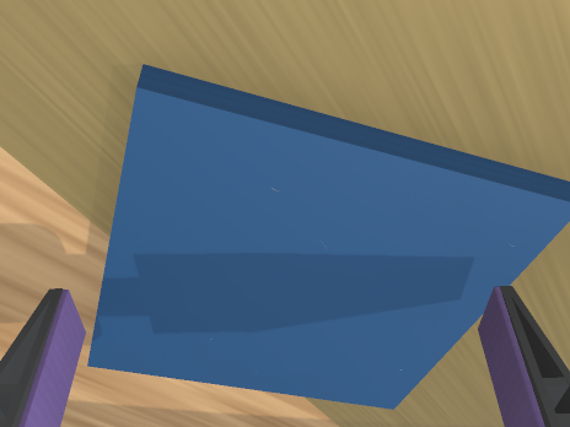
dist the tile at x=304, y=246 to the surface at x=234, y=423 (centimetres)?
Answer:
Approximately 9.8cm.
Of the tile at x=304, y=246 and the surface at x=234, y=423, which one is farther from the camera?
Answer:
The surface at x=234, y=423.
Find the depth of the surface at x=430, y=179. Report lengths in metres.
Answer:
Approximately 0.115m.
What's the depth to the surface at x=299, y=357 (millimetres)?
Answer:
Approximately 158mm.
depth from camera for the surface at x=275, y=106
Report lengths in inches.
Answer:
Approximately 4.3in.
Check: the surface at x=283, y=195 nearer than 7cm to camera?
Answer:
Nope.
